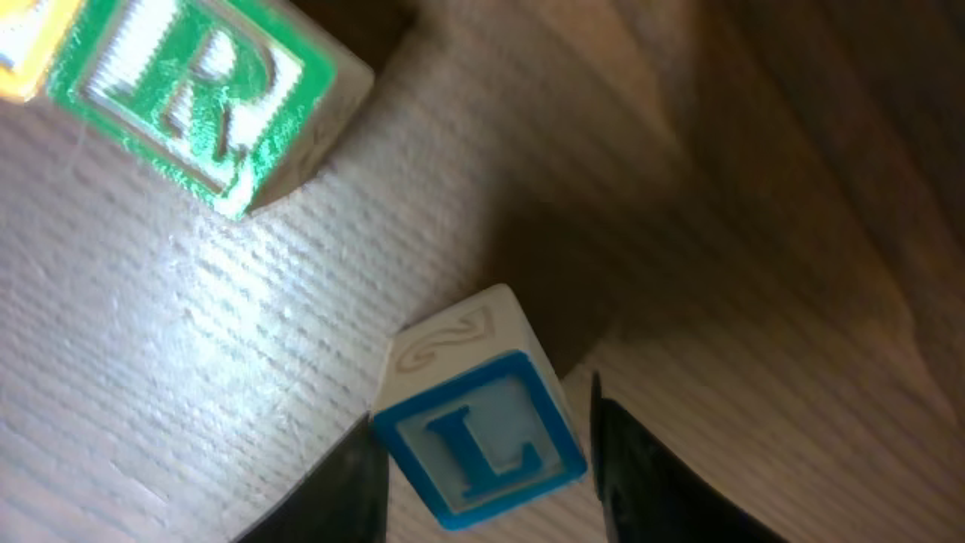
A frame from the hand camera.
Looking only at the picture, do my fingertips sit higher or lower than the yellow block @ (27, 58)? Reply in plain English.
In the picture, the fingertips appear lower than the yellow block @ (27, 58).
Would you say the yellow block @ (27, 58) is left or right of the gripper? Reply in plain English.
With respect to the fingers, the yellow block @ (27, 58) is located on the left.
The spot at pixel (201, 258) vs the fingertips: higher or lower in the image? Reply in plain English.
In the image, the spot at pixel (201, 258) appears higher than the fingertips.
